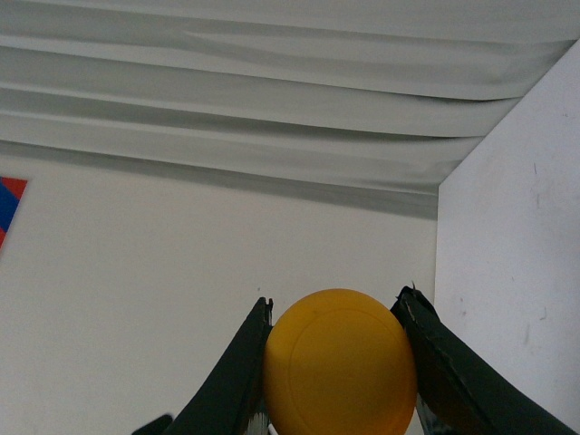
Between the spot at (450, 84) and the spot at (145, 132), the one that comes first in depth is the spot at (450, 84).
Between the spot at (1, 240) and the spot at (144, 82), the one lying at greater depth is the spot at (1, 240).
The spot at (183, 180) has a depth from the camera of 99.3 cm.
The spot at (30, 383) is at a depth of 84.6 cm.
